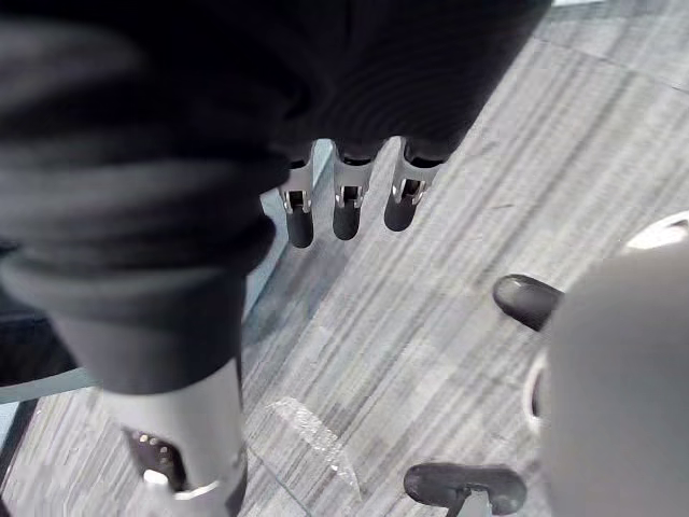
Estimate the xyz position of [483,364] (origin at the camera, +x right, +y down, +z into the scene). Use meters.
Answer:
(0.256, 0.162, 0.560)

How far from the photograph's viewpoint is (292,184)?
14.0 centimetres

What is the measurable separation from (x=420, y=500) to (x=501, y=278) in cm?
40.8

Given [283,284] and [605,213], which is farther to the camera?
[283,284]

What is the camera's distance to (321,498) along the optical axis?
66.3 centimetres

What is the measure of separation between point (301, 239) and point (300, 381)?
1.912 ft

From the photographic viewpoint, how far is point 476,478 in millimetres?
538

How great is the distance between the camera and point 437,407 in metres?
0.584

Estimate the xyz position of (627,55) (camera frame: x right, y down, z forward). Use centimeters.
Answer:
(46.3, -34.3, 50.0)

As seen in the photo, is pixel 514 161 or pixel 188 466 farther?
pixel 514 161

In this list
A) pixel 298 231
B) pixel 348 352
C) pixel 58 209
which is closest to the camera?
pixel 58 209

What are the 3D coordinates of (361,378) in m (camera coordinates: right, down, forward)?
(0.051, 0.214, 0.644)

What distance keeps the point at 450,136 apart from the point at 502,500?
2.107 feet

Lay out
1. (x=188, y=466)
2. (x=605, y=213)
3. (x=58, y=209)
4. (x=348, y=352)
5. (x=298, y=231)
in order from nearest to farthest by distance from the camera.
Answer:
(x=58, y=209)
(x=188, y=466)
(x=298, y=231)
(x=605, y=213)
(x=348, y=352)

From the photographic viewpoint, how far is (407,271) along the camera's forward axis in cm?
62.0

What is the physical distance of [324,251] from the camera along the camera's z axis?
694 mm

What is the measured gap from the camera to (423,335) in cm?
60.1

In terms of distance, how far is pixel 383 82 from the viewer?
6.2 cm

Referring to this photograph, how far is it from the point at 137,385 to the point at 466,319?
588 mm

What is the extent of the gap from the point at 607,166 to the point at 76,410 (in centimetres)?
147.8

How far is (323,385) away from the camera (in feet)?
2.216

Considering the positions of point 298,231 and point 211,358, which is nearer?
point 211,358

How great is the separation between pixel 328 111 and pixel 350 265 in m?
0.603
